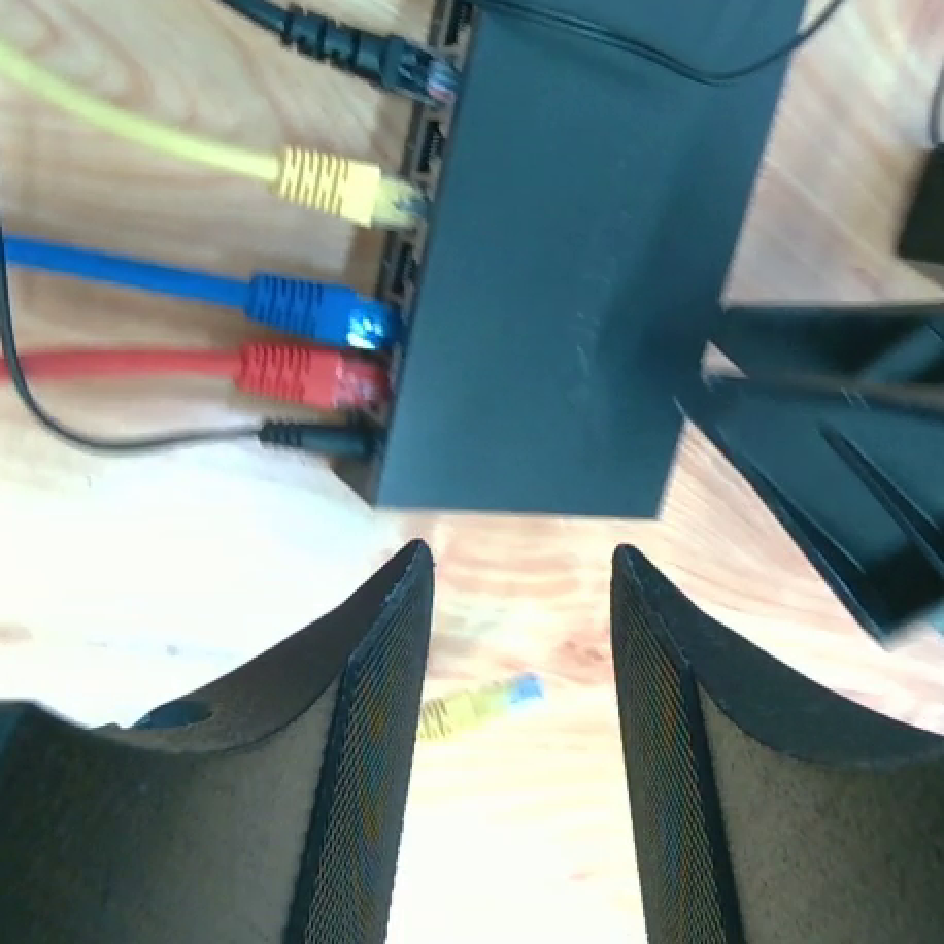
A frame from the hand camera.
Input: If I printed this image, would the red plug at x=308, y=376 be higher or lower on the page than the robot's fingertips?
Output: higher
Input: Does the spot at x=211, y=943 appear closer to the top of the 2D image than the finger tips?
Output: no
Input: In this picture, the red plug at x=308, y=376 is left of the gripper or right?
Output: left
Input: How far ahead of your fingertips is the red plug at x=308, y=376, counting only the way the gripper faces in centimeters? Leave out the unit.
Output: 5.2
